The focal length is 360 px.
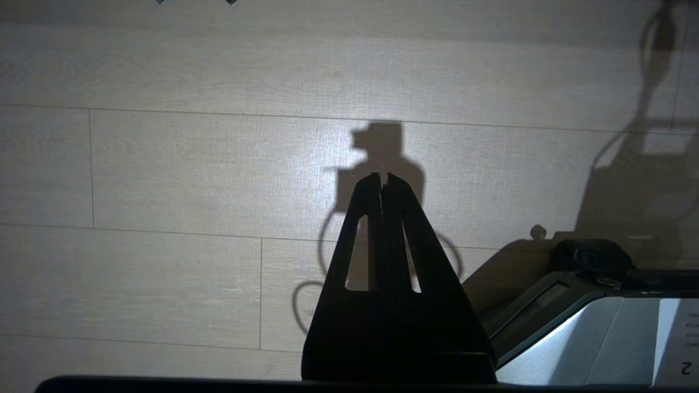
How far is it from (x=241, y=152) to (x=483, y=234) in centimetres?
41.3

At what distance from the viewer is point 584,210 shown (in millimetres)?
569

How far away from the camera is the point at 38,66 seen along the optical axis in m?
0.56

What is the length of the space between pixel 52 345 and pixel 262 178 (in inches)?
19.02

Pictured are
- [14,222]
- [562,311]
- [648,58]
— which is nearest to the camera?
[562,311]

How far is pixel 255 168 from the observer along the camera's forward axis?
22.56 inches

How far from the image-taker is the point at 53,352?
0.62m

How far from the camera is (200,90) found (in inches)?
22.11

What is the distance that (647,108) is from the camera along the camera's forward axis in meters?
0.55

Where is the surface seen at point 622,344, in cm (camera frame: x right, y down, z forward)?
(26.0, 13.8, 33.6)

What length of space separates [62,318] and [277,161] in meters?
0.47

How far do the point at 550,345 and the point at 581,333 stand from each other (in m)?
0.03

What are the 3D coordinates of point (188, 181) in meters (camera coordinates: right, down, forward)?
(-0.265, -0.030, 0.578)

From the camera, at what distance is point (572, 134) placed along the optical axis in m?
0.56

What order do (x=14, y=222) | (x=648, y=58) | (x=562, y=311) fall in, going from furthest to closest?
1. (x=14, y=222)
2. (x=648, y=58)
3. (x=562, y=311)

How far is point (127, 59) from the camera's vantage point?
559 mm

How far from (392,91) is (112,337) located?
63.3 centimetres

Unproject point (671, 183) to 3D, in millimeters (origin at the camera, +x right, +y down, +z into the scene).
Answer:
(511, -26, 561)

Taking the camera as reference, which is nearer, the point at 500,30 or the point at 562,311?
the point at 562,311

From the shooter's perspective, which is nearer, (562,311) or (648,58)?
(562,311)

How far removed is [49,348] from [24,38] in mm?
521

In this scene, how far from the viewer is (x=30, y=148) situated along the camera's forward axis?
0.58m

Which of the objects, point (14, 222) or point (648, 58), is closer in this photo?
point (648, 58)
